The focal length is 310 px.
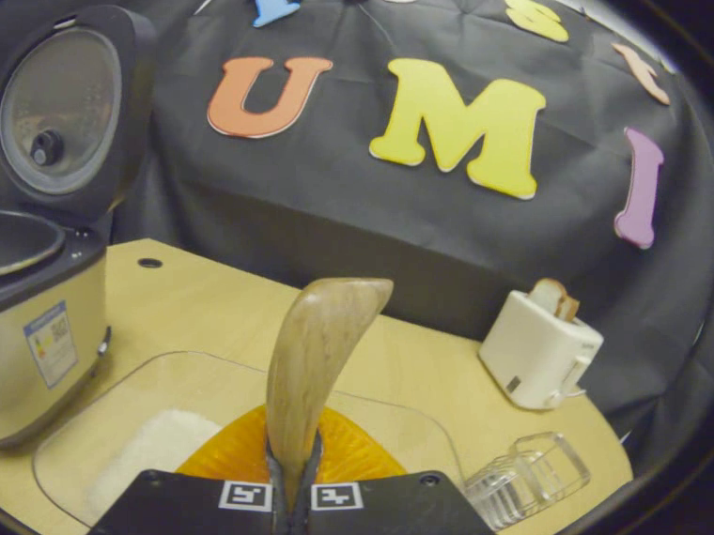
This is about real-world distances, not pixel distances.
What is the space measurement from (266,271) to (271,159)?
317 millimetres

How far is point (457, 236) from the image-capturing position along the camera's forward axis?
1.990 feet

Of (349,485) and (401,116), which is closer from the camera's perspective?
(349,485)

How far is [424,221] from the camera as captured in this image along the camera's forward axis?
620mm

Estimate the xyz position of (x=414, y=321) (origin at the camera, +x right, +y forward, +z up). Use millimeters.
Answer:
(131, 665, -130)

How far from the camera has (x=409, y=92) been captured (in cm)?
58.8

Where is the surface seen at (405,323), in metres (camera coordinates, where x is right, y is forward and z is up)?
(0.106, 0.646, -0.131)

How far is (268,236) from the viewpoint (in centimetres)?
71.6

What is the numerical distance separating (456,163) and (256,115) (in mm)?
510

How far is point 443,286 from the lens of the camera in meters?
0.632

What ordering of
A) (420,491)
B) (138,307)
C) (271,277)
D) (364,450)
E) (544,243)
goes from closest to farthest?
1. (420,491)
2. (364,450)
3. (138,307)
4. (544,243)
5. (271,277)

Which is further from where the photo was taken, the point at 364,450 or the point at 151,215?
the point at 151,215

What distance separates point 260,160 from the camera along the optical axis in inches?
27.51

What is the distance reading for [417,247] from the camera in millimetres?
631

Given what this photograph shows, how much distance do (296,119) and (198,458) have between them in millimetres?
768

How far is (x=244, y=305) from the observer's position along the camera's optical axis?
1.591 ft

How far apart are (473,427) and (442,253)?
39.3 cm

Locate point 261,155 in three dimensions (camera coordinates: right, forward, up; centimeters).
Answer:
(-22.1, 69.6, 32.1)

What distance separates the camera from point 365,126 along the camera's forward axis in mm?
628

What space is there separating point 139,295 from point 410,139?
2.031 feet

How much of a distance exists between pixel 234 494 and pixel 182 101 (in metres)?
1.083

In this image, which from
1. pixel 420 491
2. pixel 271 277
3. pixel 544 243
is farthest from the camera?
pixel 271 277
